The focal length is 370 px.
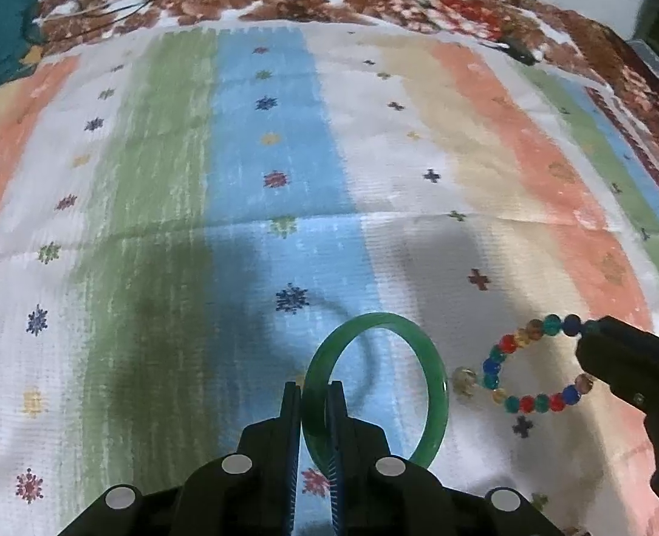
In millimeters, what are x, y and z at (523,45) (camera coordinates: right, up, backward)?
(407, 474, -604)

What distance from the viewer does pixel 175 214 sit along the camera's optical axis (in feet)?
0.89

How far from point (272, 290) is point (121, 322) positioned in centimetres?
10.5

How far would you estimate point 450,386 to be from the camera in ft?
0.74

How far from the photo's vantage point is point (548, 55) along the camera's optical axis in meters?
0.62

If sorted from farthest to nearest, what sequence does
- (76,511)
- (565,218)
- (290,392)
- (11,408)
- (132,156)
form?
(565,218), (132,156), (11,408), (76,511), (290,392)

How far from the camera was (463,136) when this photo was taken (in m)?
0.38

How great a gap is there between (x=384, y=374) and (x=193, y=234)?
0.548 feet

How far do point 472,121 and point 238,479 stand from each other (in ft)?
1.45

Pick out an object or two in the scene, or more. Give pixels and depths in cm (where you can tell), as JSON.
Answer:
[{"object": "green bangle", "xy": [437, 389]}, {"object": "bead bracelet", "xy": [519, 364]}, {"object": "striped cloth", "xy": [184, 176], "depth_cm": 29.4}]

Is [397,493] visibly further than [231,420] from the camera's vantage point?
No

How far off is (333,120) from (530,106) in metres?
0.33

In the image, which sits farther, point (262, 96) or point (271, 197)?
point (262, 96)

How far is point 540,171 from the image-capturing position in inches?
14.66

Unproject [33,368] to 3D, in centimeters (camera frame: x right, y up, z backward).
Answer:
(-20.0, -6.3, -18.6)

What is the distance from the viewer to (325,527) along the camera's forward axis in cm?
17.2

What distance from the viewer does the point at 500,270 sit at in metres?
0.28

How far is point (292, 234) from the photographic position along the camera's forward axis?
273 millimetres
